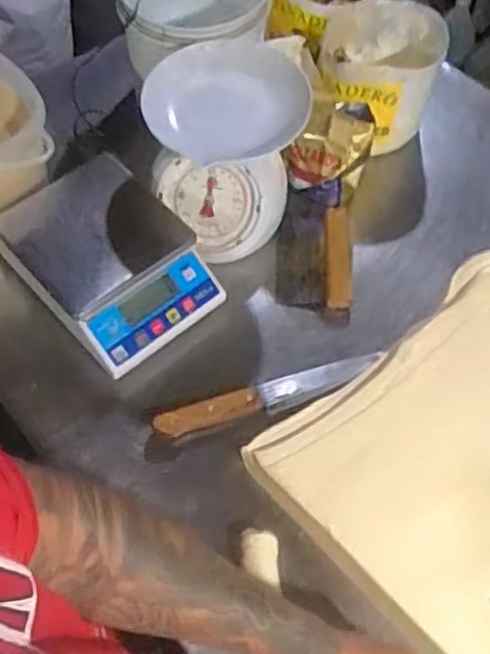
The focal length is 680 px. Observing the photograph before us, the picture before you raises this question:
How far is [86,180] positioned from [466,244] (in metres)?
0.500

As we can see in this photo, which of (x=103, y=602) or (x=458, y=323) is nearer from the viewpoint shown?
(x=103, y=602)

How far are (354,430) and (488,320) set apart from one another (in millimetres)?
228

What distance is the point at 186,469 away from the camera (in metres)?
0.752

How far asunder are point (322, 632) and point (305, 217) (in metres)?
0.590

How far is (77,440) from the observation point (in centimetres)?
75.4

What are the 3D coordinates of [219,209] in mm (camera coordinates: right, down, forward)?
(-35, -148, 866)

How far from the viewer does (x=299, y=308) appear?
2.856 feet

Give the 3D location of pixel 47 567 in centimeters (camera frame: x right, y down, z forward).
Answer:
(-12.9, 15.6, 42.6)

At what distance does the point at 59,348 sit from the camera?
0.798 metres

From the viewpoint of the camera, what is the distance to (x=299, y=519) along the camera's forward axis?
2.350ft

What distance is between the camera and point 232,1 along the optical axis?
3.190 feet

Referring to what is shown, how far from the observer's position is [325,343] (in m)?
0.847

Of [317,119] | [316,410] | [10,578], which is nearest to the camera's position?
[10,578]

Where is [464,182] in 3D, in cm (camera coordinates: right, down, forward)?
(29.6, -19.7, 97.7)

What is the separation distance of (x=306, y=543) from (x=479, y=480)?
0.192 metres

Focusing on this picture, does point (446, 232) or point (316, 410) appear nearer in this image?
point (316, 410)

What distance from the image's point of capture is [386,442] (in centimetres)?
75.6

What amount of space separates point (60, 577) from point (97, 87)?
31.06 inches

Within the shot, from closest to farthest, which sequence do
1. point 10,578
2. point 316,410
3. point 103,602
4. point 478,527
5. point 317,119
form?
point 10,578
point 103,602
point 478,527
point 316,410
point 317,119

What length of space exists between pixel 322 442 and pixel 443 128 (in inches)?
20.40

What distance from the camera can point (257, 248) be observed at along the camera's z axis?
0.889 m

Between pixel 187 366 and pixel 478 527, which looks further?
pixel 187 366
